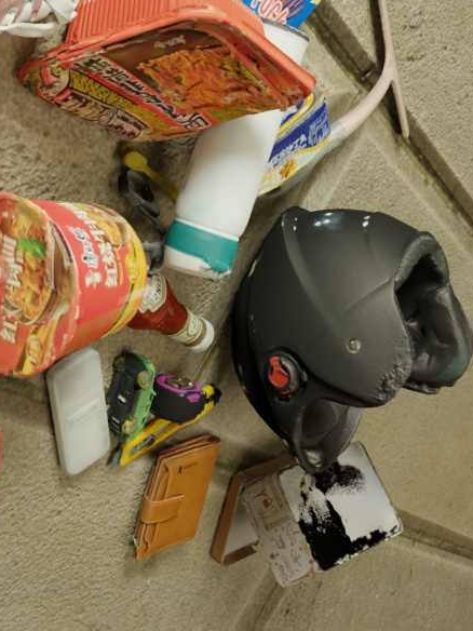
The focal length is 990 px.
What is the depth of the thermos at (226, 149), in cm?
85.4
